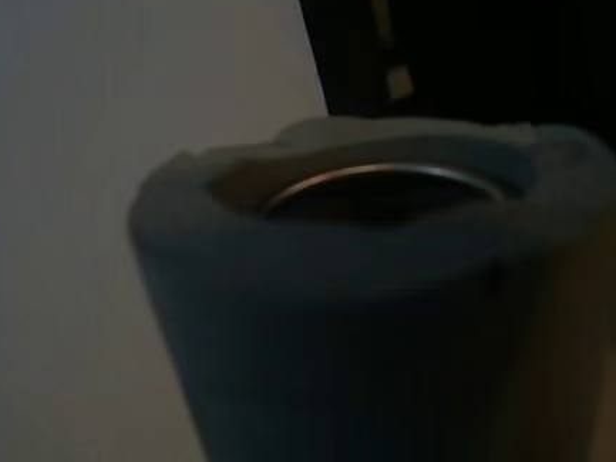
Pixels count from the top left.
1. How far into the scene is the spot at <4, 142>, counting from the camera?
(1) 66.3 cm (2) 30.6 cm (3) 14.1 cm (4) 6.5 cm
(2)
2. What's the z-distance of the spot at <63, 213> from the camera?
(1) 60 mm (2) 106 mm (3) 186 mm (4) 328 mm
(4)
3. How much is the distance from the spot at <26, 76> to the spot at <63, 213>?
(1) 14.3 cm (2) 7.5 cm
(2)
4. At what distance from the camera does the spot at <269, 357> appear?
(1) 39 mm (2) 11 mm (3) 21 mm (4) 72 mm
(4)
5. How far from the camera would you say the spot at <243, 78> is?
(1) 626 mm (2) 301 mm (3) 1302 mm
(2)
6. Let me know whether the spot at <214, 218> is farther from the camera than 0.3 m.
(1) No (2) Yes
(1)
